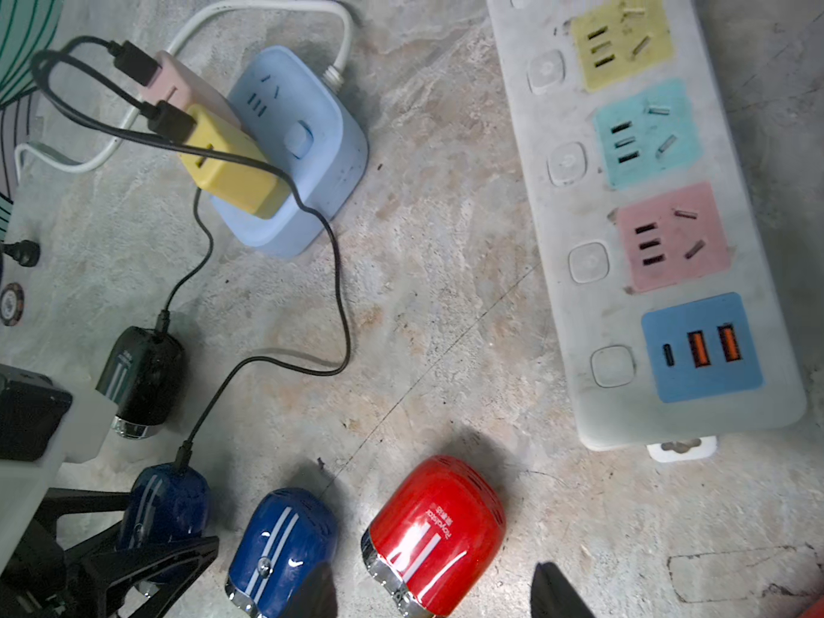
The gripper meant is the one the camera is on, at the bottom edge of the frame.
Input: which way to nudge the arm for the yellow adapter at pixel (255, 191), left or right
Output: Left
Input: How far do I shift left or right to line up with the power strip at pixel (667, 313)?
Output: Right 0.093 m
Input: distance left right from fingers to the blue socket block at pixel (699, 341)?
Output: Right 0.103 m
Input: In the approach direction, what's the distance between the fingertips and the yellow adapter at pixel (255, 191)?
Output: About 0.166 m
Input: how far up or down should you move the gripper, in its own frame, to line up on the power strip at pixel (667, 313)?
Output: Up 0.030 m
Input: What's the forward offset of the blue socket block at pixel (699, 341) from the fingertips along the tool axis?
Output: About 0.080 m
